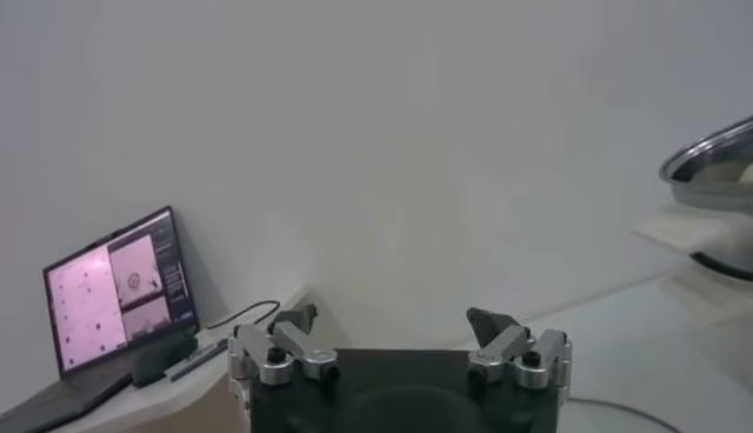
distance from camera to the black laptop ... 71.7 cm
